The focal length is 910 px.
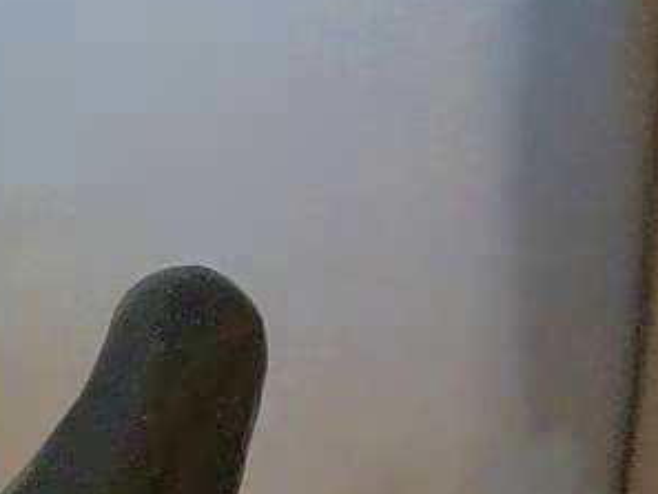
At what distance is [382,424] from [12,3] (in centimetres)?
29.6

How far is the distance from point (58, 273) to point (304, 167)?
0.112 metres

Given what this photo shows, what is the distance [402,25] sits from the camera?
0.404m

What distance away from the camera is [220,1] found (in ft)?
1.161

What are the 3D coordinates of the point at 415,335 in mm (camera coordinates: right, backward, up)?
(48, -494, -49)

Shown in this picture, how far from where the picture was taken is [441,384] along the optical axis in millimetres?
524

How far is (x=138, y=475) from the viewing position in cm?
6.9

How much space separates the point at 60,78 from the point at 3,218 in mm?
56

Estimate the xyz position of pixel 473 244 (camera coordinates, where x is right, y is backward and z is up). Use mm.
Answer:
(78, -488, 1)

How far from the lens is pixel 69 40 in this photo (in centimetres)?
33.1

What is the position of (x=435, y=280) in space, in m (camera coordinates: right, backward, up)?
(0.057, -0.484, -0.018)

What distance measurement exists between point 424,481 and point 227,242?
0.774ft

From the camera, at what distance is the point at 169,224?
0.383m

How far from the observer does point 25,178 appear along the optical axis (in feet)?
1.127

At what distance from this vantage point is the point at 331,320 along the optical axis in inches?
17.89

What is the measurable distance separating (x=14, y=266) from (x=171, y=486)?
0.302 m

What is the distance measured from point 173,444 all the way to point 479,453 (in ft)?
1.735

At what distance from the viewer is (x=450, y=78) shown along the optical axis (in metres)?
0.431
